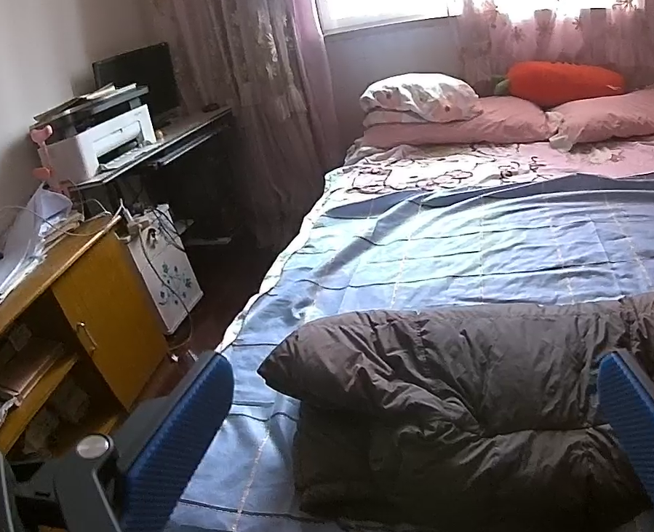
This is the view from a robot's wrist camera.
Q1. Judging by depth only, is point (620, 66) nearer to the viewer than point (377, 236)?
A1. no

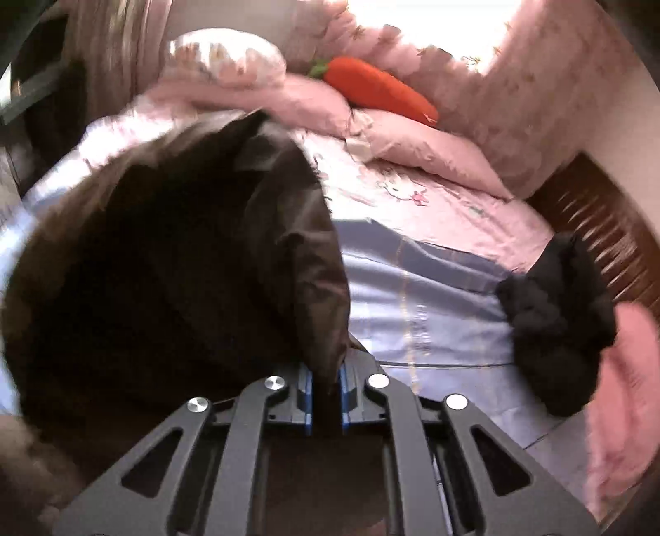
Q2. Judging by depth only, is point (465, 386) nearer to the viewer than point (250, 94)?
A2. yes

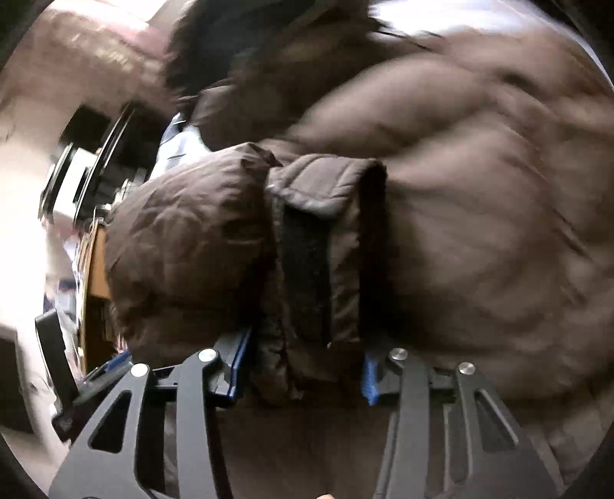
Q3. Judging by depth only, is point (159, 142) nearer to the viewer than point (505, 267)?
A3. no

